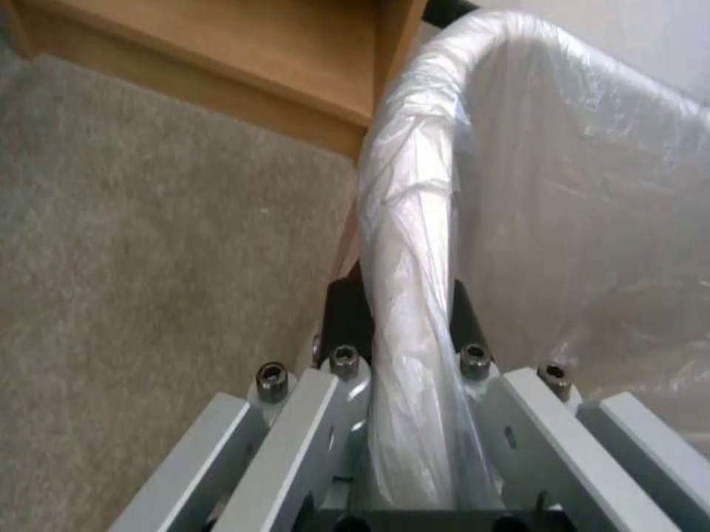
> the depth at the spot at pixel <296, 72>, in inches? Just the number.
16.3
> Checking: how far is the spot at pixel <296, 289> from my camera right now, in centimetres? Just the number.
38.5
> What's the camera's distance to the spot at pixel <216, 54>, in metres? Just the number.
0.390
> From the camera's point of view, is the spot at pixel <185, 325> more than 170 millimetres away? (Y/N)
Y.
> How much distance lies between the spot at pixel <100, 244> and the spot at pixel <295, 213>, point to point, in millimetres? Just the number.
191
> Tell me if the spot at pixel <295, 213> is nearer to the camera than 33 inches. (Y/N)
Y.
